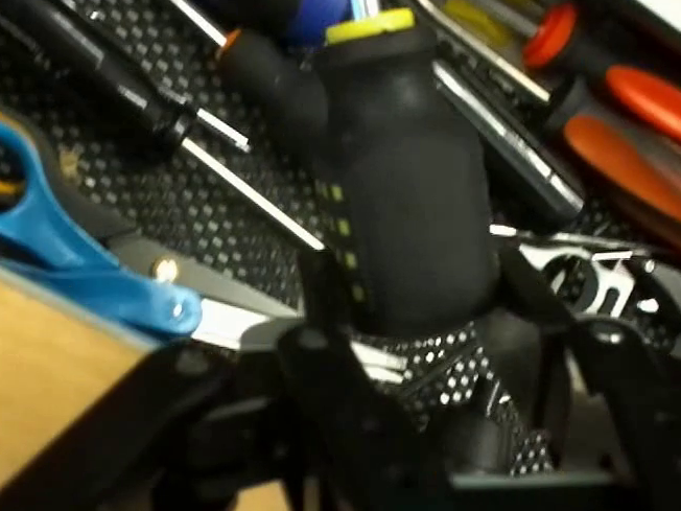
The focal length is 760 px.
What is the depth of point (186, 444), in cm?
11.4
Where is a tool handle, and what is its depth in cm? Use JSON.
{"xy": [672, 196], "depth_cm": 34.3}
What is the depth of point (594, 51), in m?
0.337
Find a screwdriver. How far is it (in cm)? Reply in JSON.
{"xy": [17, 8], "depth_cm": 25.4}
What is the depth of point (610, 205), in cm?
36.3
